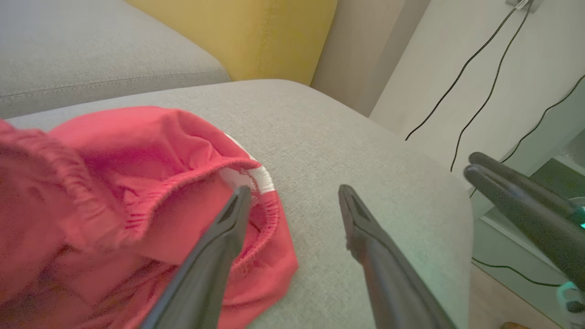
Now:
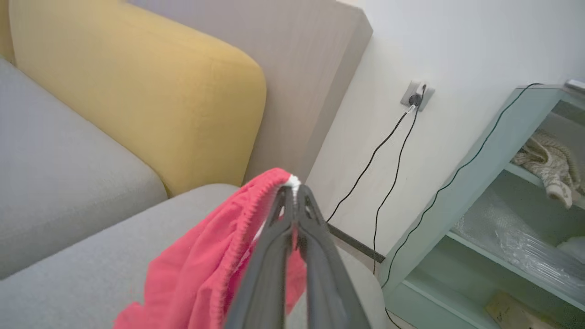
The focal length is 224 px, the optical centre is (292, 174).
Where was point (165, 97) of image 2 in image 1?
out of view
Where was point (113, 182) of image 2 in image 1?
[193, 65]
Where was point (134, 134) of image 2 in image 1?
[214, 20]
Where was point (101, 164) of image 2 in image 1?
[183, 51]
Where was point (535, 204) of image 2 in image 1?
out of view
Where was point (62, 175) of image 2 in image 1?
[150, 49]
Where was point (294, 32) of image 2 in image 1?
out of view
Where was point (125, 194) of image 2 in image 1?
[203, 79]
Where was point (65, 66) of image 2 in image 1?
out of view
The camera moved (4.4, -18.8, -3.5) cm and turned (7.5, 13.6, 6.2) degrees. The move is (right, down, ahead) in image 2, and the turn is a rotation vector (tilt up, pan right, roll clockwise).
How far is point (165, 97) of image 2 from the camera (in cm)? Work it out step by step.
In image 1: out of view, so can't triangulate
Depth ≈ 52.7 cm
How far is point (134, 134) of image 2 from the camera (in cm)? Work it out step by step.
In image 1: (214, 20)
Lens distortion: small
Without the rotation = (214, 20) rotated by (-7.5, -13.6, -6.2) degrees = (141, 56)
Disparity in y = 56 - 134 = -78 px
Pixels from centre = 56 - 174 = -118 px
Depth = (focal length * move down - pixels from centre * move ahead) / disparity = (224 * (-18.8) - (-118) * (-3.5)) / (-78) = (-4211.2 - 413) / (-78) = -4624.2 / (-78) = 59.3 cm
